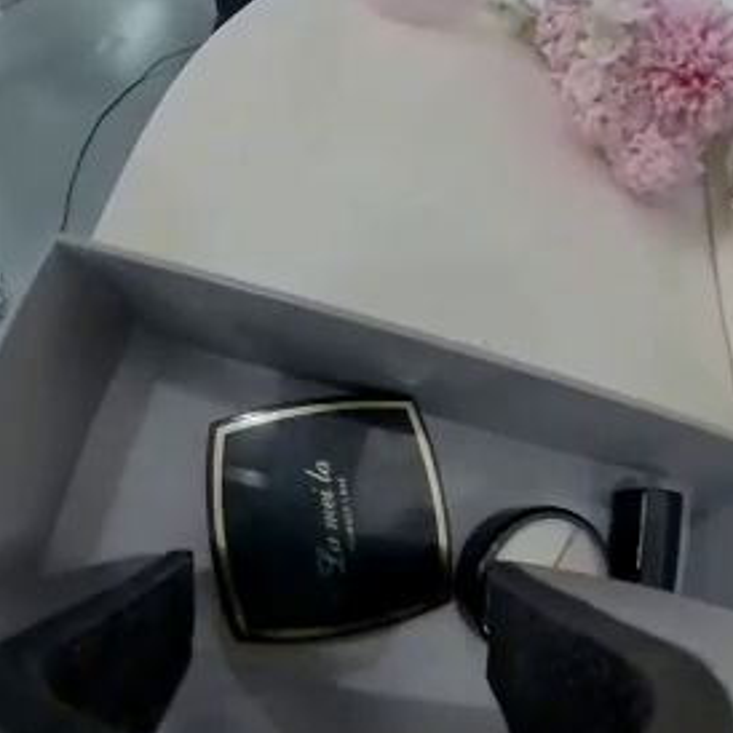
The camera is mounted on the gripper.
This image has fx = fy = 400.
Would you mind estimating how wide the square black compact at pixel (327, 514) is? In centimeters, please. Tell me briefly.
Probably around 6.5 cm.
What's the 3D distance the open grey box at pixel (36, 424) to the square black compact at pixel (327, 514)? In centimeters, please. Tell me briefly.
I'd say 8.6 cm.
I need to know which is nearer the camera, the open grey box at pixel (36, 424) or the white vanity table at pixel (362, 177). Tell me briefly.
Going with the open grey box.
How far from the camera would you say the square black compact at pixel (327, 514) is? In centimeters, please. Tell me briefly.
About 10.4 cm.
